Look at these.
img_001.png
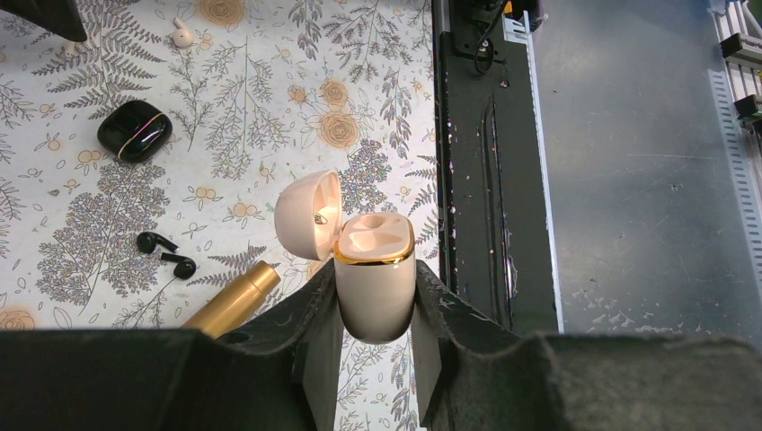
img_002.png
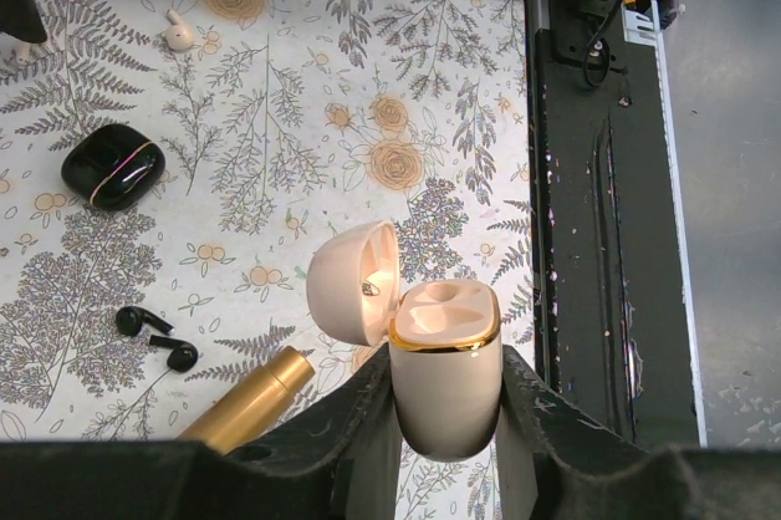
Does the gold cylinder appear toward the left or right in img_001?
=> left
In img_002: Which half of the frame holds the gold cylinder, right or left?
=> left
